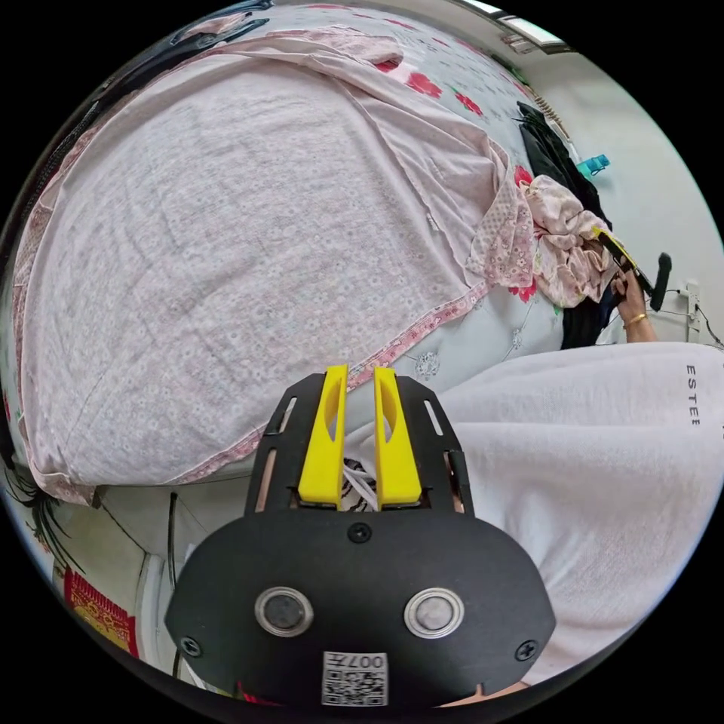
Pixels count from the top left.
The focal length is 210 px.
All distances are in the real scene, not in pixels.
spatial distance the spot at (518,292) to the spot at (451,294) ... 17.4 cm
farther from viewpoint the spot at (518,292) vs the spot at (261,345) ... the spot at (518,292)
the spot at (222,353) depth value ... 16.6 cm
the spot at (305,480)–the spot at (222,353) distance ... 15.7 cm
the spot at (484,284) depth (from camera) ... 26.4 cm
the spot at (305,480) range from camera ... 6.4 cm
